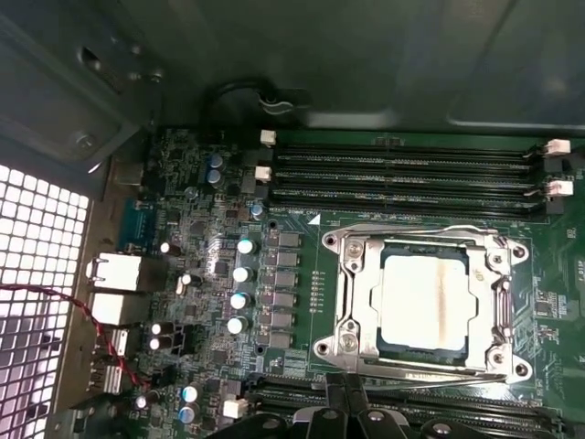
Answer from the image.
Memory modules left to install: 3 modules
Q: Could you estimate how far the thin metal locking lever at pixel (467, 381) is from the camera? A rough figure will do.
A: The estimated depth of the thin metal locking lever at pixel (467, 381) from the camera is 17 centimetres.
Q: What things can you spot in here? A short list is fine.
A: Circuit board, processor, metal socket frame, black memory slots, capacitors, red wire, metal mesh
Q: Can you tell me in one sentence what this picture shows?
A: It shows the inside of a computer case from above, with a green circuit board, a processor held in a metal frame, and long black slots on both sides of it.
Q: Work out how far the thin metal locking lever at pixel (467, 381) is from the cpu cover at pixel (352, 302). A rough figure will do.
A: Going straight from the thin metal locking lever at pixel (467, 381) to the cpu cover at pixel (352, 302) covers 7 centimetres.
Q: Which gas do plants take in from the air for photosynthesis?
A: Carbon dioxide
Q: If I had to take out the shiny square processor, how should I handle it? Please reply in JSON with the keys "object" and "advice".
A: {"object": "processor", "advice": "Turn the power off, ground yourself, release the metal frame, then lift the chip straight up by its edges without touching the contacts underneath."}
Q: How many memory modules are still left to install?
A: 3 modules
